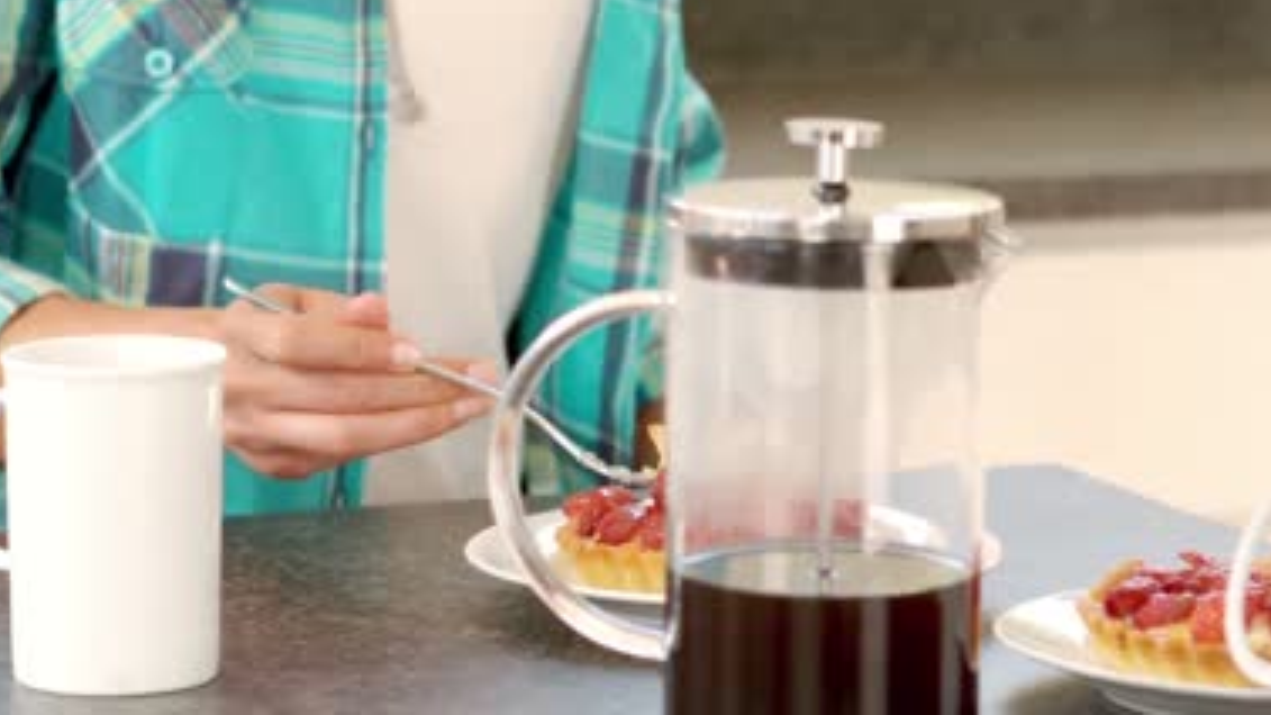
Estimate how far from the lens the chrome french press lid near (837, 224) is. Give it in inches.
Around 61.7 in.

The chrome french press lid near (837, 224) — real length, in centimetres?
About 10.3 cm, I think.

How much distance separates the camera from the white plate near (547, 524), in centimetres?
Close to 194.0 cm.

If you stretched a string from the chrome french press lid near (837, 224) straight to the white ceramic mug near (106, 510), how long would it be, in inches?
That's roughly 11.7 in.

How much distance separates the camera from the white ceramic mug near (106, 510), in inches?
I'd estimate 67.6 in.

